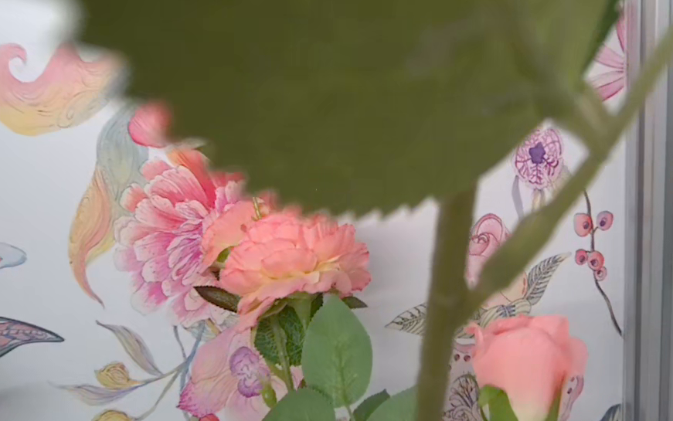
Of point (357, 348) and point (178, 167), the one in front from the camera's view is point (357, 348).
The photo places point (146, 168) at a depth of 36 centimetres.
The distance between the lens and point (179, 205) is 36 centimetres.
